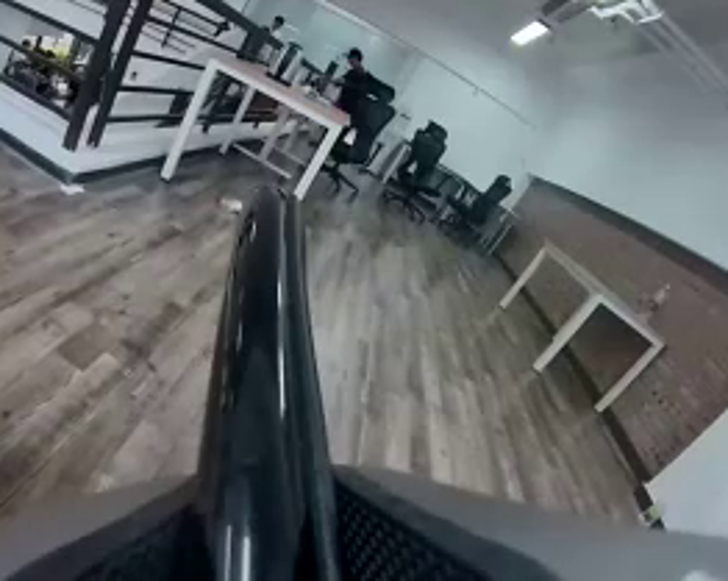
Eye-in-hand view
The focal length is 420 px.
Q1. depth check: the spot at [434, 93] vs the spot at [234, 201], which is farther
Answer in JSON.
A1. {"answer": "spot at [434, 93]"}

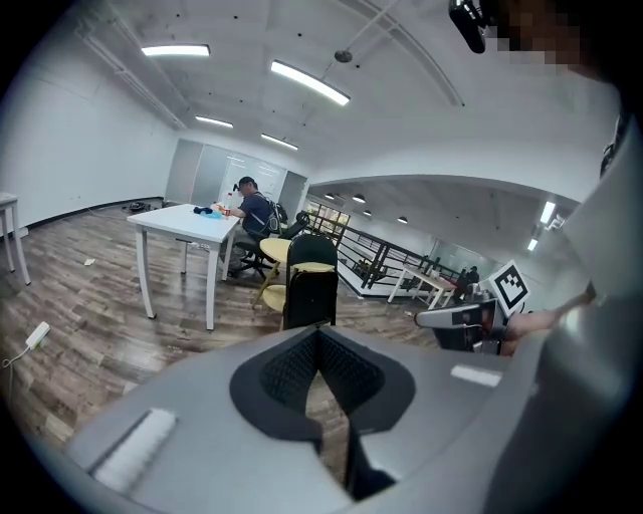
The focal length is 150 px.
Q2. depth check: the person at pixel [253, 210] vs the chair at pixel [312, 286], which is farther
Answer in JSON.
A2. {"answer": "person"}

